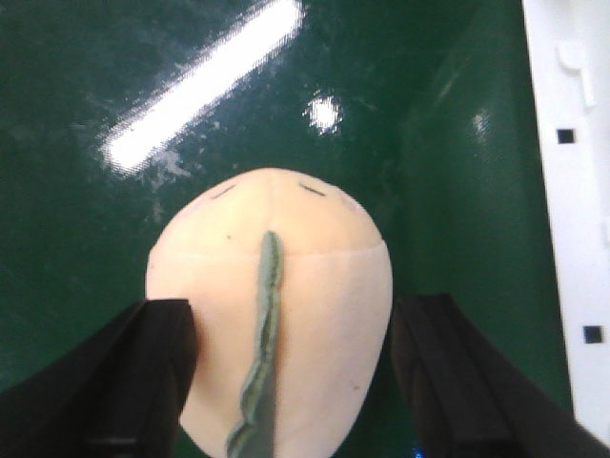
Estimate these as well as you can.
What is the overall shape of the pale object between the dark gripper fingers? Rounded, roughly oval
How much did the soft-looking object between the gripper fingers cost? The photo doesn't show its price, so I can't tell.
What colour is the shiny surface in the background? Dark green
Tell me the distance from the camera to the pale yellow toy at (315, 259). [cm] Around 12.2 cm.
